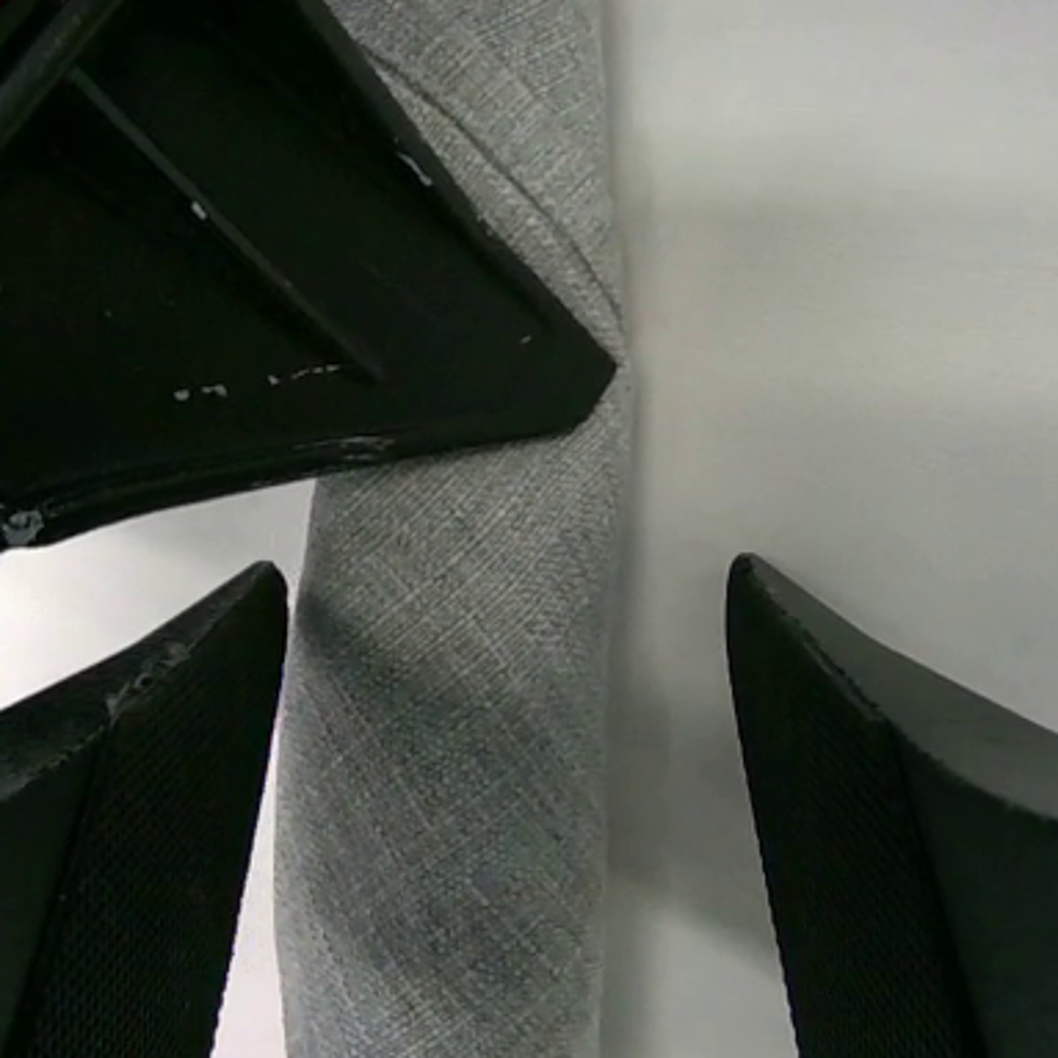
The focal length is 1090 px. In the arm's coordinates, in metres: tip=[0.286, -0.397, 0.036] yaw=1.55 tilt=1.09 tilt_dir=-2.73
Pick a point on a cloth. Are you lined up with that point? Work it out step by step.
Cloth: pixel (443, 738)
Spot straight below the gripper: (497, 582)
Error right in the image ~ 0.000 m
Error up in the image ~ -0.020 m
Image right, in the arm's axes = (cos(yaw), sin(yaw)) = (cos(1.55), sin(1.55)) = (0.021, 1.000)
Image up, in the arm's axes = (-sin(yaw), cos(yaw)) = (-1.000, 0.021)
Move = error right * image right + error up * image up = 0.000 * (0.021, 1.000) + (-0.020) * (-1.000, 0.021) = (0.020, 0.000) m
New position = tip + move = (0.286, -0.397) + (0.020, 0.000) = (0.306, -0.397) m
Length of the move = sqrt(0.020**2 + 0.000**2) = 0.02000 m
Lined up (within 0.02 m)? 0.02000 >= 0.02, so no
